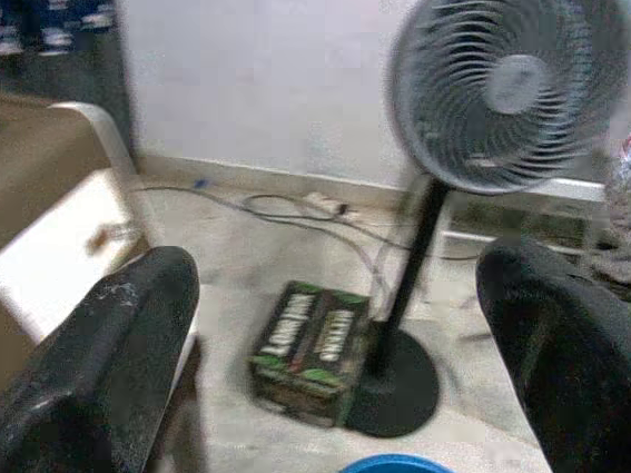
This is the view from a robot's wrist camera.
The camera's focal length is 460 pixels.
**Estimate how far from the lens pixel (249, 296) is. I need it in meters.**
approx. 1.09 m

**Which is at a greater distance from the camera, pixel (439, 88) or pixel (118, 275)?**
pixel (439, 88)

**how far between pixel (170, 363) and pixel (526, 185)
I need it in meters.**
approx. 0.54 m

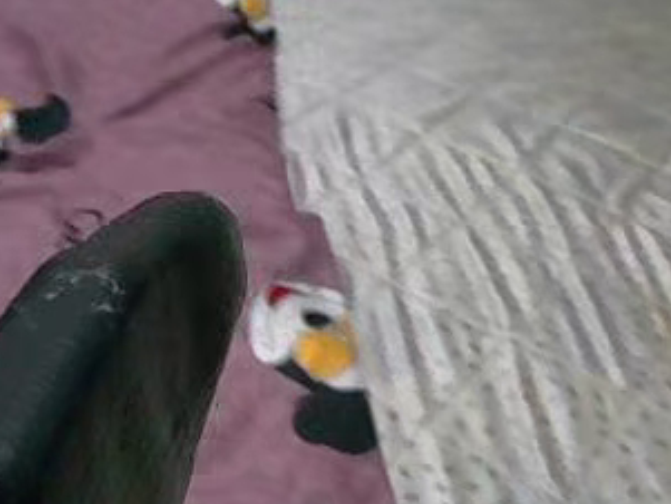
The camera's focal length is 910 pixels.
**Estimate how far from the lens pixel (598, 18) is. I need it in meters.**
approx. 1.02 m

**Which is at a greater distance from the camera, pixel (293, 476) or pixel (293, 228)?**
pixel (293, 228)

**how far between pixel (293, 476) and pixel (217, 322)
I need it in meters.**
approx. 0.40 m

